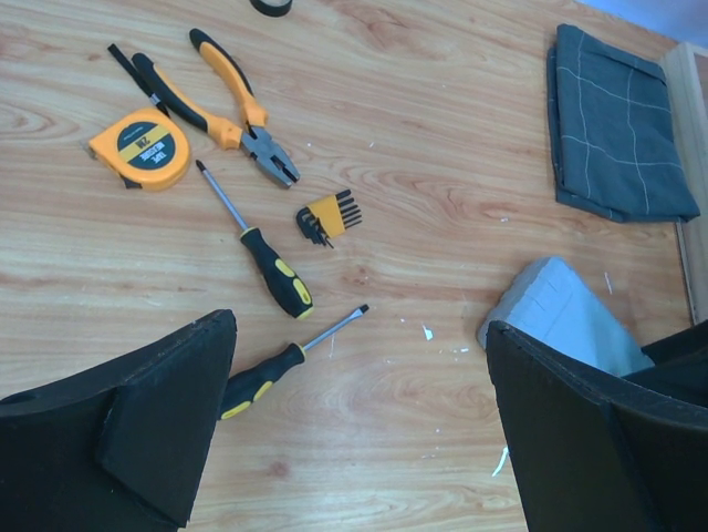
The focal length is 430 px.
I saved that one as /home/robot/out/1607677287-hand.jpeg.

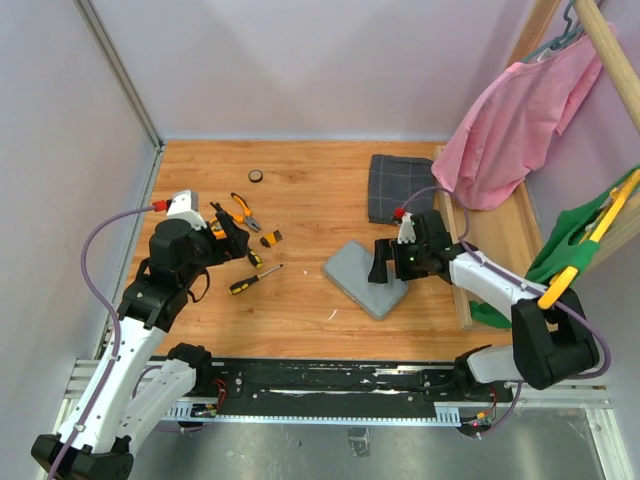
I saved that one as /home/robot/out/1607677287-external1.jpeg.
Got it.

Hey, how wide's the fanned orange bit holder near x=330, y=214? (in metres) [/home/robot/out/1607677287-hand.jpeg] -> roughly 0.035m
